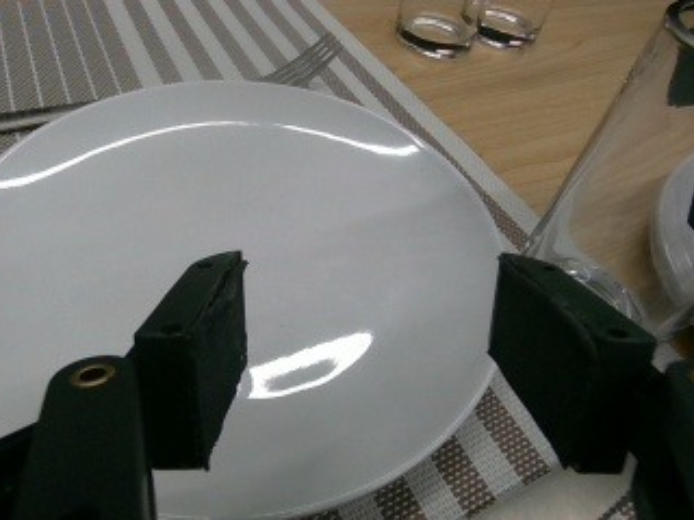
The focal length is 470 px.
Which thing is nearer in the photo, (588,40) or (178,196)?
(178,196)

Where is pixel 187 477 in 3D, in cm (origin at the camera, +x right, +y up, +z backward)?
(-4.2, -5.7, -12.0)

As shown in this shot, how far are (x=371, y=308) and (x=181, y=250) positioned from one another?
77 millimetres

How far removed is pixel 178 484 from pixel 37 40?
0.276m

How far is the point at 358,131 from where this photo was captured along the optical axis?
9.18 inches

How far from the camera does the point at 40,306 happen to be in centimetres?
15.2

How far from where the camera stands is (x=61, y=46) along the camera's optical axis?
266 mm

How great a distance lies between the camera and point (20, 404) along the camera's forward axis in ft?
0.408

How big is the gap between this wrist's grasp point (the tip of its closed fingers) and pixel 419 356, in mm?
59

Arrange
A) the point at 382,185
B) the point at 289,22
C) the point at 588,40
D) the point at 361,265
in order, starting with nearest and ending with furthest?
the point at 361,265
the point at 382,185
the point at 289,22
the point at 588,40

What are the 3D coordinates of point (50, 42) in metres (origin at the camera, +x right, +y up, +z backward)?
(-0.174, 0.128, -0.267)

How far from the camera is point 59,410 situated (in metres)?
0.055

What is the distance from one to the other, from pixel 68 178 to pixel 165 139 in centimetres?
4.7

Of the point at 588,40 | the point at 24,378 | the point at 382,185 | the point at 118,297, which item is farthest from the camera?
the point at 588,40

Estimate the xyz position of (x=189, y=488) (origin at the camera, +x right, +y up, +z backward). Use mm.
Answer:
(-40, -58, -117)

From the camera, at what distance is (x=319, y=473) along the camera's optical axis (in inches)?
4.95

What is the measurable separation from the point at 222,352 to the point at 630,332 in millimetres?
61

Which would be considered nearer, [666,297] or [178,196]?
[666,297]

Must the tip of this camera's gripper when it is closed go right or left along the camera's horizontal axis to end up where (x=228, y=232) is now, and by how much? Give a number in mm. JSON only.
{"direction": "left", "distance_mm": 52}

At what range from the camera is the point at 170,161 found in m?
0.210

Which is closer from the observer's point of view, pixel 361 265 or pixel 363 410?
pixel 363 410

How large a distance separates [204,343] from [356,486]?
73 millimetres

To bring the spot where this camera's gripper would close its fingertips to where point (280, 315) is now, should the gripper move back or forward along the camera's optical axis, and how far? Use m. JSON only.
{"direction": "forward", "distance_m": 0.055}

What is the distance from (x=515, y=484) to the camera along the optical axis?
0.148 metres

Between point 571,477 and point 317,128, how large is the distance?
7.07 inches

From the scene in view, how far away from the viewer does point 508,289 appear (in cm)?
8.9

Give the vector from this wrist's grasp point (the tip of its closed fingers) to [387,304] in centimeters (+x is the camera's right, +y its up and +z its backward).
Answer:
(1.1, -0.9, -6.6)
